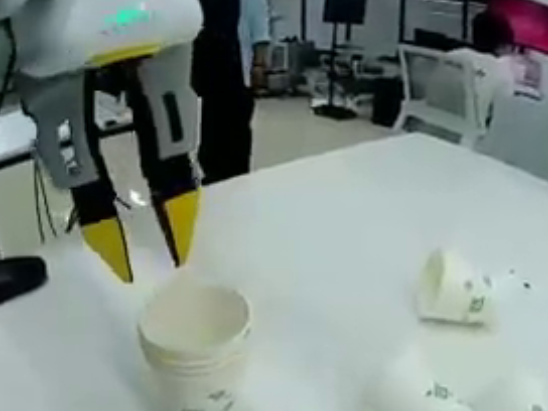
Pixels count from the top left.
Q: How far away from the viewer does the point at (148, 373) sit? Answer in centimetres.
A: Estimated at 33.4 cm.
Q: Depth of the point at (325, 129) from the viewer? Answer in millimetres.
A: That's 3766 mm.
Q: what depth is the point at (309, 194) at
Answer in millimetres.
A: About 709 mm from the camera.
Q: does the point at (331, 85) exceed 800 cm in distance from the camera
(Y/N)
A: N
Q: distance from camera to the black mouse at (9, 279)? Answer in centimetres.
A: Depth: 41.7 cm.
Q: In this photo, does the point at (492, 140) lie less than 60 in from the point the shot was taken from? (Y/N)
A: Y
